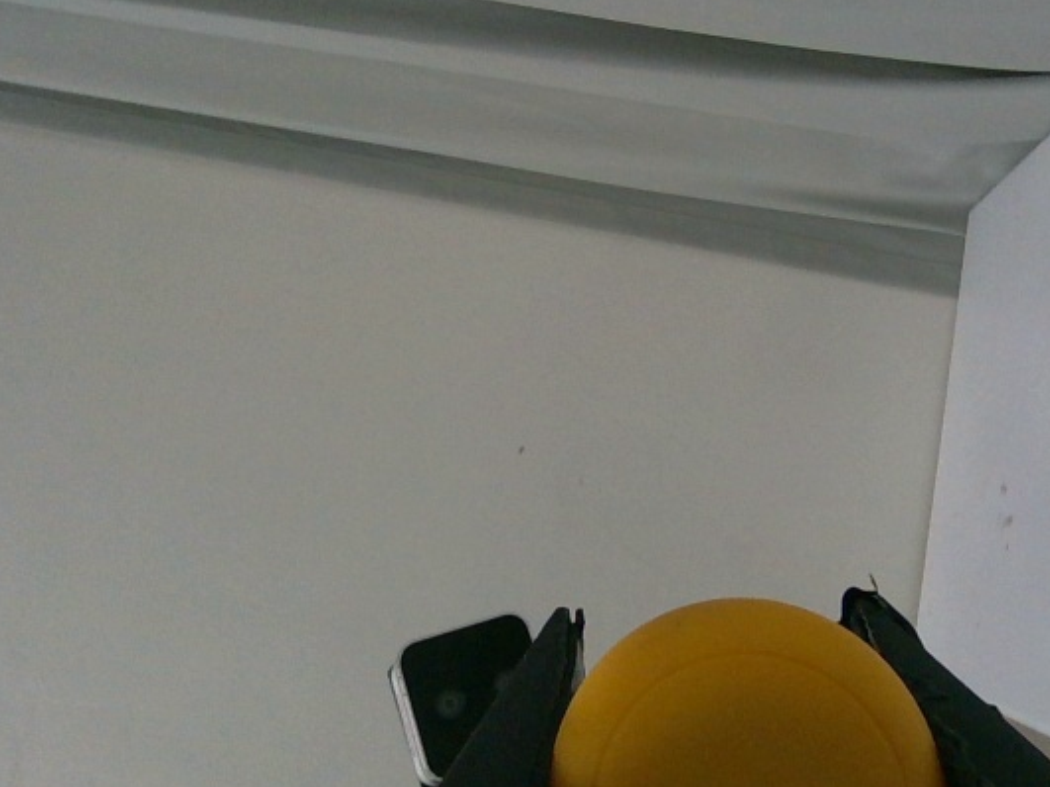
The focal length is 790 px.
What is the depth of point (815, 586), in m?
0.803
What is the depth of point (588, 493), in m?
0.827
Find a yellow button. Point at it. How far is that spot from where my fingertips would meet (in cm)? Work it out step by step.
Where the fingertips would meet: at (679, 619), depth ≈ 10.0 cm
Yellow button: at (746, 758), depth ≈ 7.1 cm
Ahead = object depth − fingertip depth = 7.1 − 10.0 = -2.9 cm
Right of the fingertips ≈ 0.4 cm
Down from the fingertips ≈ 0.6 cm
Total distance = √(ahead² + right² + down²) = √((-2.9)² + 0.4² + 0.6²) = 3.0 cm
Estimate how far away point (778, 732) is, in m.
0.071
